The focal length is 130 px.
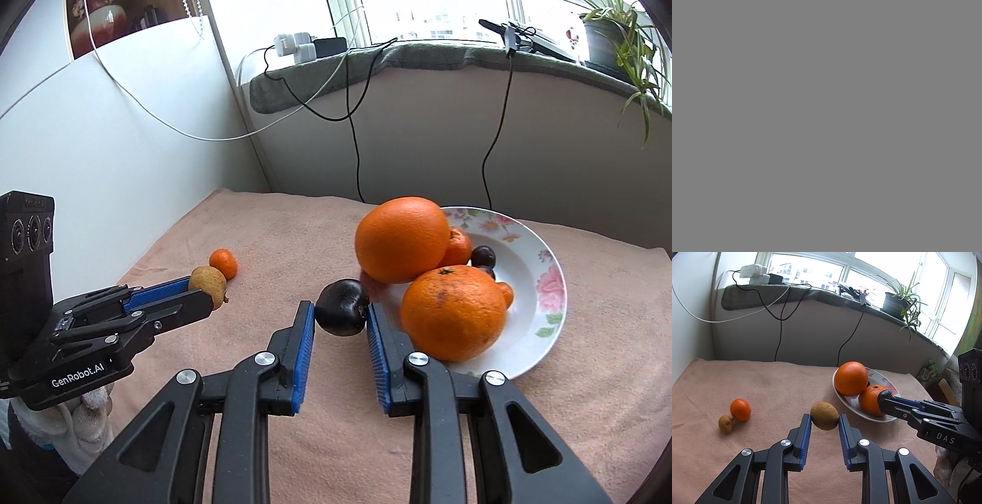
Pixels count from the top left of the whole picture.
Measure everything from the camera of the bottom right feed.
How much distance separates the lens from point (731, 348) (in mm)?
381

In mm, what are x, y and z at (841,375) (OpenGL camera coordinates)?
(25, 4, -233)

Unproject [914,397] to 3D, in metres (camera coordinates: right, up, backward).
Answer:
(0.297, -0.063, -0.373)

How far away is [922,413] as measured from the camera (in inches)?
4.31

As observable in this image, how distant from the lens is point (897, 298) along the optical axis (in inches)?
18.49

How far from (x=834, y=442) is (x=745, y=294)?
46.0 cm

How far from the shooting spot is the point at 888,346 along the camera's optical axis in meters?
0.57

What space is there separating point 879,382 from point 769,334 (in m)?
0.37

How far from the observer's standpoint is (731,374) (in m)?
0.24

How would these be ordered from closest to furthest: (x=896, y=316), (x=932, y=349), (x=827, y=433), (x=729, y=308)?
(x=827, y=433)
(x=729, y=308)
(x=896, y=316)
(x=932, y=349)

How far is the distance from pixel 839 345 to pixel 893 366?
1.217ft

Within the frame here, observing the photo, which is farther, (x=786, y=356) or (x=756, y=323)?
(x=786, y=356)

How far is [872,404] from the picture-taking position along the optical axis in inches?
8.79

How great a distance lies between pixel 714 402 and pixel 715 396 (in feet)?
0.05

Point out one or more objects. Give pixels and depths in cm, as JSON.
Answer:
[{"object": "brown kiwi", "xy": [824, 416], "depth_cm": 11.4}, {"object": "pink-covered table", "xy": [776, 387], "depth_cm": 25.4}]

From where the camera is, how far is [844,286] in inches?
24.40

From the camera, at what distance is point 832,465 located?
16.2cm

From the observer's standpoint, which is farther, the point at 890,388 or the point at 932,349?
the point at 932,349
